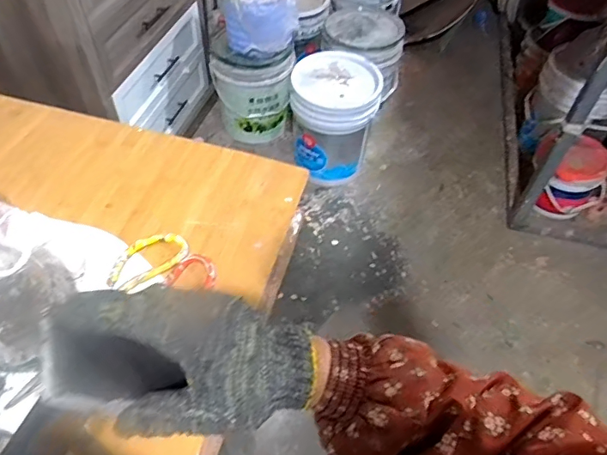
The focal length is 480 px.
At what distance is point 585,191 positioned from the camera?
1.742 m

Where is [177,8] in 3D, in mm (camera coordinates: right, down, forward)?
(-445, -772, 1624)

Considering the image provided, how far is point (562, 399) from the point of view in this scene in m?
0.344

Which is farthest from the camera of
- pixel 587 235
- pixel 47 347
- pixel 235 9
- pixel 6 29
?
pixel 587 235

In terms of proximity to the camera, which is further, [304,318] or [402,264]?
[402,264]

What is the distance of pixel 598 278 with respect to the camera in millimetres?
1693

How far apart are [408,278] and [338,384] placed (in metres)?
1.350

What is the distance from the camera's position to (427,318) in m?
1.565

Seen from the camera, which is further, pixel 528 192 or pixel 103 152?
pixel 528 192

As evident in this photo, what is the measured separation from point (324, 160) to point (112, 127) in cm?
110.1

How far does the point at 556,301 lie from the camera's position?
1642mm

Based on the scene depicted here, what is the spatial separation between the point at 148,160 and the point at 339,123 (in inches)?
41.45

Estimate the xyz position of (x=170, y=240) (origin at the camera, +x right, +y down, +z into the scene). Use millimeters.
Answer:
(-164, 16, 585)

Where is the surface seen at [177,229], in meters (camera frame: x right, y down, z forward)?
(-0.160, 0.002, 0.601)

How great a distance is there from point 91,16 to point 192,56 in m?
0.633

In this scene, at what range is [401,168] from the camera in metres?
1.966

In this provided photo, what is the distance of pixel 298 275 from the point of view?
157.7cm

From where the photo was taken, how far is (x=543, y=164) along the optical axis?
1.634 m

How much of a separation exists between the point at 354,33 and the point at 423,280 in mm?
1002

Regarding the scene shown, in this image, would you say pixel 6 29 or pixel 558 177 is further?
pixel 558 177

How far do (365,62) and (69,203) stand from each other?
51.82 inches

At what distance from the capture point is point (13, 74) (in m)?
1.342

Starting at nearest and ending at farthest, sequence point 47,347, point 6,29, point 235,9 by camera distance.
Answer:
point 47,347 < point 6,29 < point 235,9
